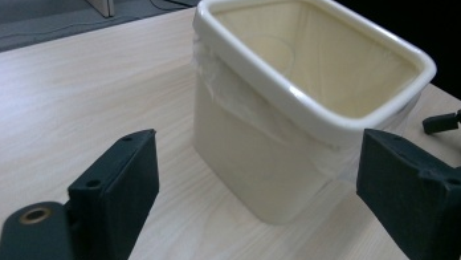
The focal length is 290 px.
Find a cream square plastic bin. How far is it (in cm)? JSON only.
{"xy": [310, 77], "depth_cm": 33.8}
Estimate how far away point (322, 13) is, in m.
0.297
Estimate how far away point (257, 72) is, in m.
0.180
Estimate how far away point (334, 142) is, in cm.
16.7
